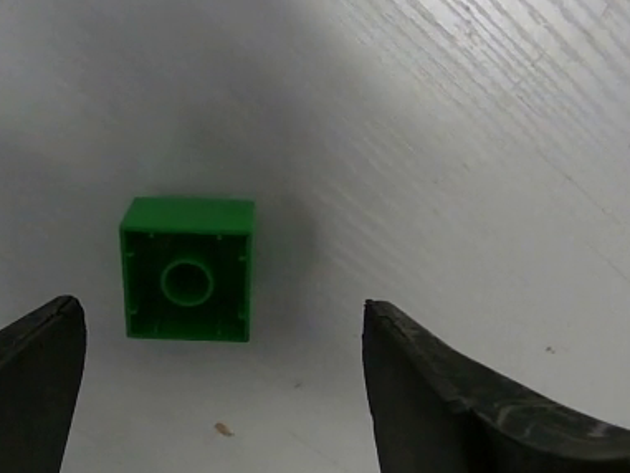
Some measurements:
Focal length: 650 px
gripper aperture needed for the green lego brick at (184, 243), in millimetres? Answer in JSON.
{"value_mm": 31}
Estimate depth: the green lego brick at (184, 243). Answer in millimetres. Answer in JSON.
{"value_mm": 161}
